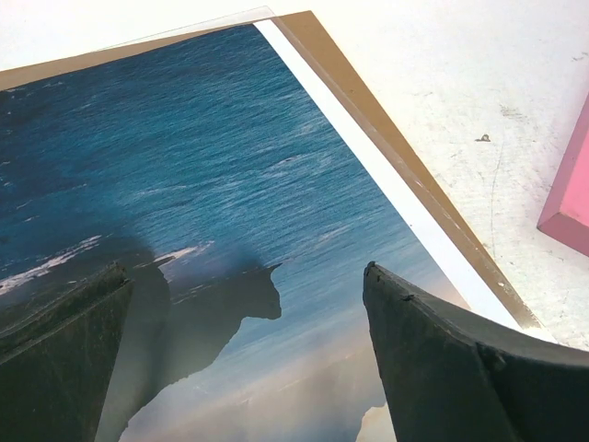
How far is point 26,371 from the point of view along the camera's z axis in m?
0.079

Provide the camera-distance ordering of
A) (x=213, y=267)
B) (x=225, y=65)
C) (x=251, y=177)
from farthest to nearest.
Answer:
1. (x=225, y=65)
2. (x=251, y=177)
3. (x=213, y=267)

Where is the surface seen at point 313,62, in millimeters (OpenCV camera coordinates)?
(14, -124, 314)

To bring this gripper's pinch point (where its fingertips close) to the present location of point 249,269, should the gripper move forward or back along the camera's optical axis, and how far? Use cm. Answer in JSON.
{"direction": "forward", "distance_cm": 7.0}

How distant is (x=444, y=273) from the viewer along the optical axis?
0.771ft

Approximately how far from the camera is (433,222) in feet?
0.826

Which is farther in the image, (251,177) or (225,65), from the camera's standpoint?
(225,65)

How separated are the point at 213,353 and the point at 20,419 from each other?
0.395 feet

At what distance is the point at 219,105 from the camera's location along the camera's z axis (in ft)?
0.910

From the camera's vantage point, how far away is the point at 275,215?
0.781 feet

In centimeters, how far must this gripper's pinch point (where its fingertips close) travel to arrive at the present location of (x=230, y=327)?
6.5

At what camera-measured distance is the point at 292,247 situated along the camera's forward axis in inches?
9.02

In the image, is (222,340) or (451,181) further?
(451,181)

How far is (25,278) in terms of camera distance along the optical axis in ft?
0.649

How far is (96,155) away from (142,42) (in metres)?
0.116

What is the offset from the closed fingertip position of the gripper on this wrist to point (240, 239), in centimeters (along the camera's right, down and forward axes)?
(-1.2, -0.8, 7.9)

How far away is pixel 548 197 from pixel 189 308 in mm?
240

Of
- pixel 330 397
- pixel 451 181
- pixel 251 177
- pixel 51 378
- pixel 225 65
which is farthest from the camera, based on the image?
pixel 225 65

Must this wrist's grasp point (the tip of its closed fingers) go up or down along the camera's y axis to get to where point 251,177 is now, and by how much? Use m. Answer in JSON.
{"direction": "up", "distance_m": 0.046}

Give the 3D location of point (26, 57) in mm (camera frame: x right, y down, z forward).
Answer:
(-202, -123, 281)

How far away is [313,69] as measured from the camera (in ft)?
1.015

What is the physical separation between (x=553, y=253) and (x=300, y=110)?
0.605ft

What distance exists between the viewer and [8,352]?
0.073m

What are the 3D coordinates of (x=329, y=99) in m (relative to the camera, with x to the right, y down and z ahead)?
(0.025, -0.088, 0.294)

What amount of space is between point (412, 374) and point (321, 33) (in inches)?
11.94

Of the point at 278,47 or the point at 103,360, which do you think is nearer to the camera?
the point at 103,360

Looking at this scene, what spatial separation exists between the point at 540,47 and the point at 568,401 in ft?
1.300
